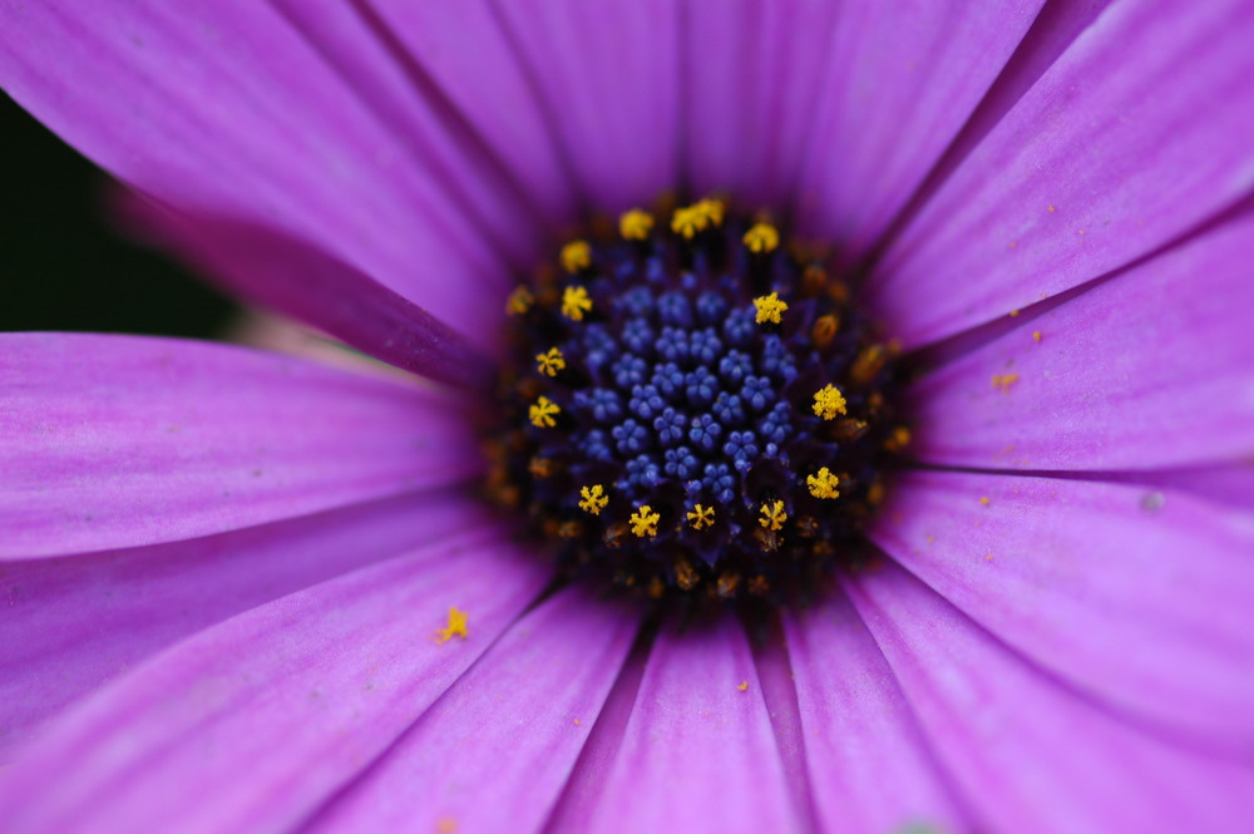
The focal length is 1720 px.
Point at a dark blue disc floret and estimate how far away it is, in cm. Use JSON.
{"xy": [695, 410], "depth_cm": 5.5}
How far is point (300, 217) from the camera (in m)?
0.054
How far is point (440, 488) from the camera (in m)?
0.057
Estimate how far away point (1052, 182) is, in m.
0.049
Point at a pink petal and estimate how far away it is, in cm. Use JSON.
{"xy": [330, 292], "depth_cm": 4.6}
